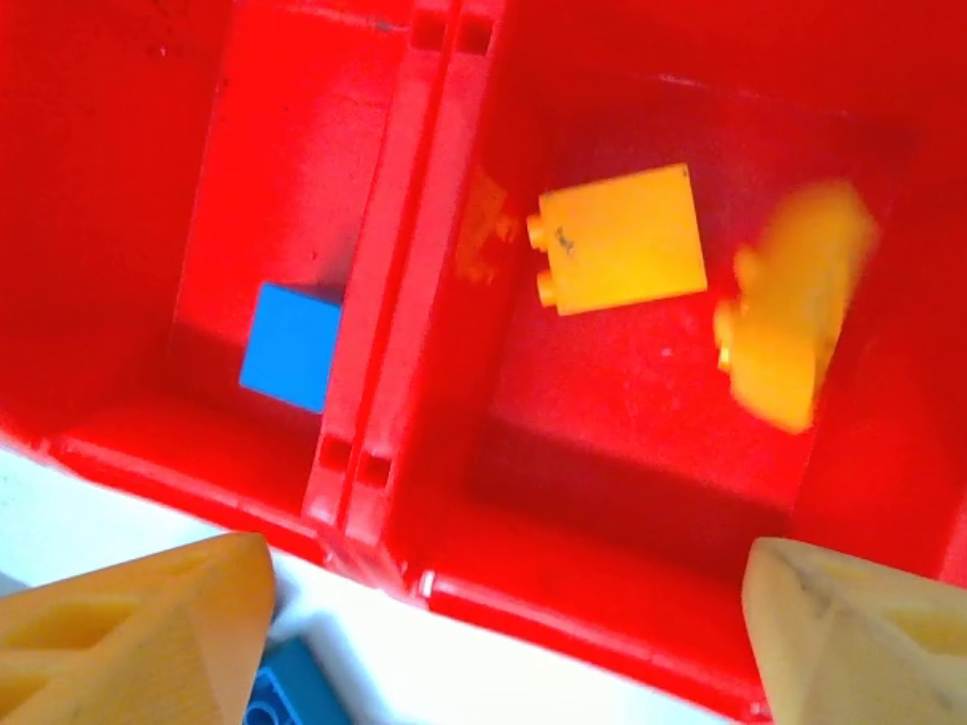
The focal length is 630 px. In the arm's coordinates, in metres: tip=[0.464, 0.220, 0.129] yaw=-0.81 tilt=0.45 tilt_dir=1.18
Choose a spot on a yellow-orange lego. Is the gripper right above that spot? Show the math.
Yellow-orange lego: at (620, 238)
Spot straight below the gripper: (574, 430)
Gap right in the image ≈ 0.013 m
Gap up in the image ≈ 0.056 m
Image right, in the arm's axes = (cos(yaw), sin(yaw)) = (cos(-0.81), sin(-0.81)) = (0.689, -0.724)
Image up, in the arm's axes = (-sin(yaw), cos(yaw)) = (0.724, 0.689)
Move = gap right × image right + gap up × image up = 0.013 × (0.689, -0.724) + 0.056 × (0.724, 0.689) = (0.050, 0.029) m
Target = tip + move = (0.464, 0.220) + (0.050, 0.029) = (0.514, 0.249) m
Distance to move = √(0.050² + 0.029²) = 0.058 m
Lined up (within 0.02 m)? 0.058 ≥ 0.02, so no
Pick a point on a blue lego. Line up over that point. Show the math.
Blue lego: at (290, 349)
Spot straight below the gripper: (574, 430)
Gap right in the image ≈ -0.080 m
Gap up in the image ≈ 0.026 m
Image right, in the arm's axes = (cos(yaw), sin(yaw)) = (cos(-0.81), sin(-0.81)) = (0.689, -0.724)
Image up, in the arm's axes = (-sin(yaw), cos(yaw)) = (0.724, 0.689)
Move = gap right × image right + gap up × image up = -0.080 × (0.689, -0.724) + 0.026 × (0.724, 0.689) = (-0.036, 0.076) m
Target = tip + move = (0.464, 0.220) + (-0.036, 0.076) = (0.428, 0.296) m
Distance to move = √((-0.036)² + 0.076²) = 0.084 m
Already lined up (within 0.02 m)? 0.084 ≥ 0.02, so no
